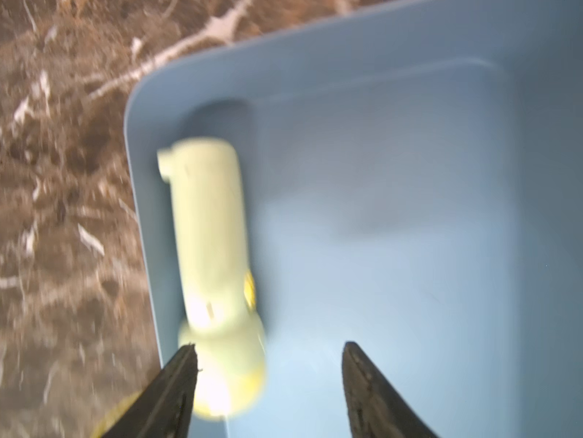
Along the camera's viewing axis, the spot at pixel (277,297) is 5.9 inches out.
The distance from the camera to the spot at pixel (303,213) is 5.6 inches.
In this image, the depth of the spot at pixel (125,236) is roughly 6.4 inches.
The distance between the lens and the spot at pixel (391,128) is 5.1 inches.
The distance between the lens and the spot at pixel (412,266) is 5.4 inches.
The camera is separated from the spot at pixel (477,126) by 5.0 inches.
